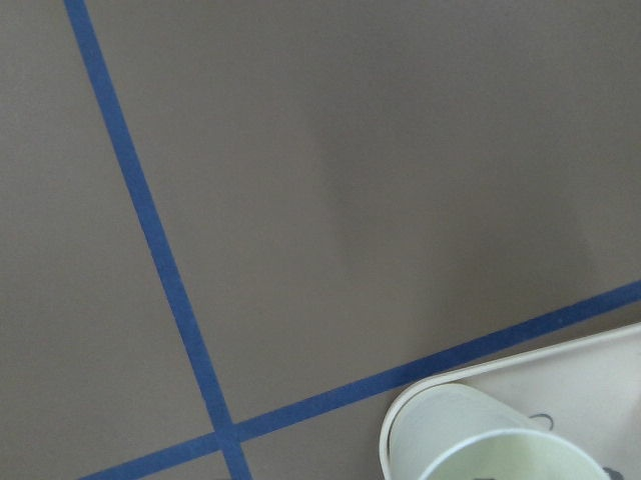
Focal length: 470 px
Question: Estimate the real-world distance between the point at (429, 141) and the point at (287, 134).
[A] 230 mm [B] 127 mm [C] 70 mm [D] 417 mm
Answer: [C] 70 mm

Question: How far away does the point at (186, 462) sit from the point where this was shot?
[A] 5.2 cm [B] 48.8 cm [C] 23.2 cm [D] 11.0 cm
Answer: [C] 23.2 cm

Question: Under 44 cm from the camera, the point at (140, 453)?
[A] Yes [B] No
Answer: [A] Yes

